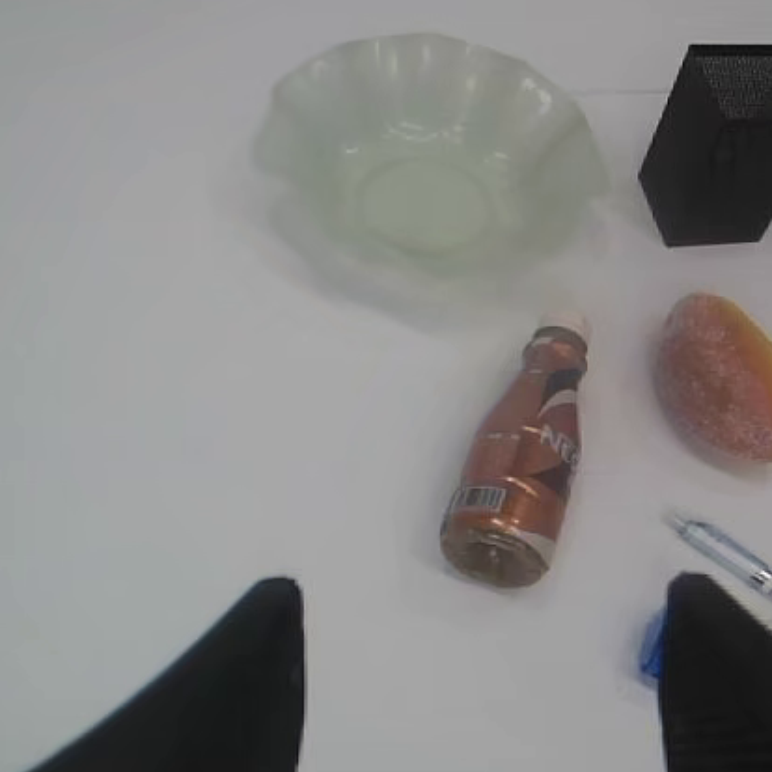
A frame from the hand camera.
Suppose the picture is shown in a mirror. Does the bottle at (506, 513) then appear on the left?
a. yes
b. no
a. yes
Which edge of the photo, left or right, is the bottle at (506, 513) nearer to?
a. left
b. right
b. right
